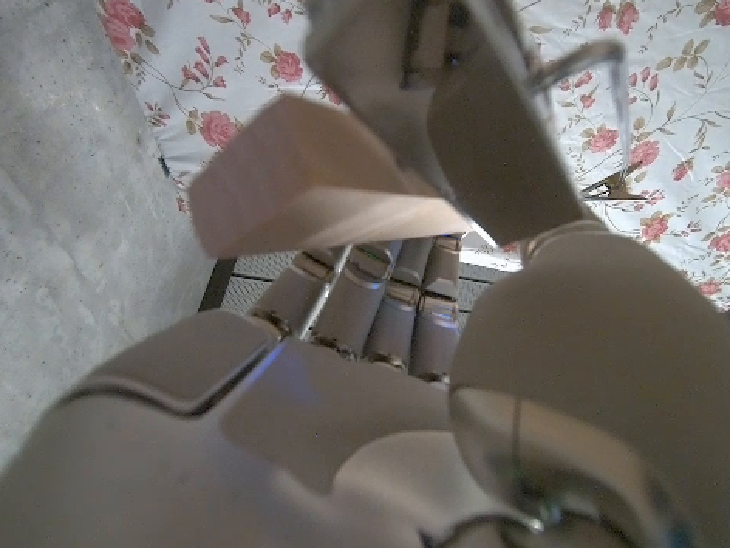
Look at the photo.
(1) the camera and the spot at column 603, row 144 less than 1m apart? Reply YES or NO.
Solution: YES
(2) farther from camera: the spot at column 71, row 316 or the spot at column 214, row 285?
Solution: the spot at column 214, row 285
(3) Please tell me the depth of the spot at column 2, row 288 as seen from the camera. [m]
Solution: about 0.646m
